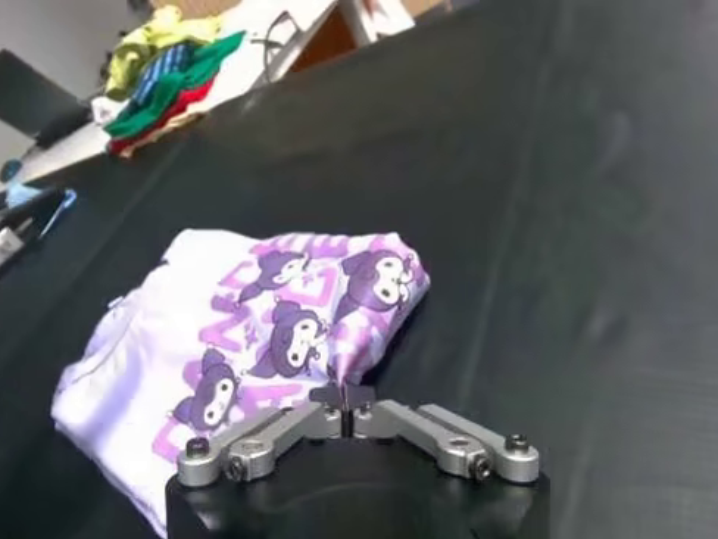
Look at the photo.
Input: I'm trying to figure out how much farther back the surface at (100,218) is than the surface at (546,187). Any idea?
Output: 39.1 centimeters
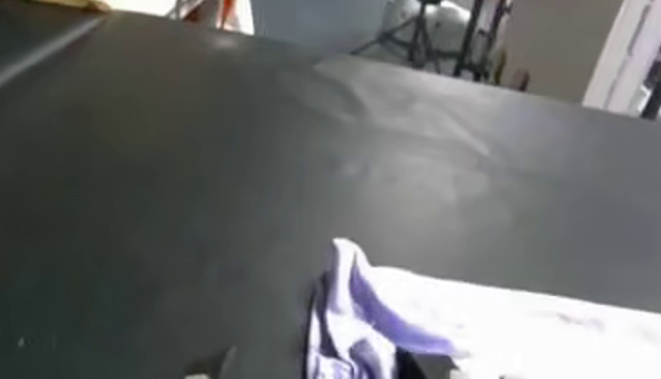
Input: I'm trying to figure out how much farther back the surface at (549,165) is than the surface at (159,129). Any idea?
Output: 7.3 centimeters
